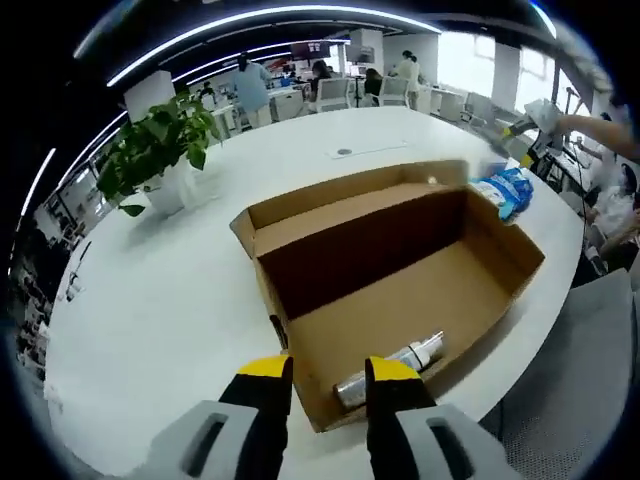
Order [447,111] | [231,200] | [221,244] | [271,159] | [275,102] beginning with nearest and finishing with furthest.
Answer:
[221,244], [231,200], [271,159], [275,102], [447,111]

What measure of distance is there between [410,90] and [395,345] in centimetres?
366.4

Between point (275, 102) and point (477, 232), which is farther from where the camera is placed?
point (275, 102)

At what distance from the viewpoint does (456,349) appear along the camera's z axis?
7.53 inches

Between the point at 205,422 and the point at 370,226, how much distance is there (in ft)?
0.69

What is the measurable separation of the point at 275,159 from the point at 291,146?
0.317 ft

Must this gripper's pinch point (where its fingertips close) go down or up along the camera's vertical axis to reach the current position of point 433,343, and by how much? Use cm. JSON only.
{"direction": "down", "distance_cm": 3.2}

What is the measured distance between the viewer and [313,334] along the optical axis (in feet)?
0.73

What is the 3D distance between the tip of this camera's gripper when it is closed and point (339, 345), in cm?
9.9

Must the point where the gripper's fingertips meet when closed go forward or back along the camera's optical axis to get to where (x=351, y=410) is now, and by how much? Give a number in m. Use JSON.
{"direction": "forward", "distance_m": 0.026}

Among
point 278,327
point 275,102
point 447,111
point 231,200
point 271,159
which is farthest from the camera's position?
point 447,111

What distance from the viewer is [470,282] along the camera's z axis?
0.24 metres

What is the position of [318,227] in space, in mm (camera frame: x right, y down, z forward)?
(-11, -33, 207)

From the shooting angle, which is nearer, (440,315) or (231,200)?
(440,315)

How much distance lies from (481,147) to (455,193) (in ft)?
2.06

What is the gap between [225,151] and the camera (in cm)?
66.9

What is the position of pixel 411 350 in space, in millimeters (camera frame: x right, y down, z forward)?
(77, 85, 176)

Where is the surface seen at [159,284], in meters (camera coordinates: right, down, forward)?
(-0.312, 0.043, 0.292)

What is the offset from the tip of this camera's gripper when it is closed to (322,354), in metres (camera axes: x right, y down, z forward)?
(-0.005, 0.049, 0.084)

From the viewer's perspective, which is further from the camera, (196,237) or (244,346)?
(196,237)

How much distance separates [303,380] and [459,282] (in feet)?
0.75

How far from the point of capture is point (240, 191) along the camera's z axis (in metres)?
0.44

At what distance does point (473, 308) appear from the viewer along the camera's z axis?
21.9cm

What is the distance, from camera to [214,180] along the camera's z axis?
50.6 centimetres

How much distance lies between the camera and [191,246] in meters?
0.34

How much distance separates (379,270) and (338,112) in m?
0.95

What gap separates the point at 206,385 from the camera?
190mm
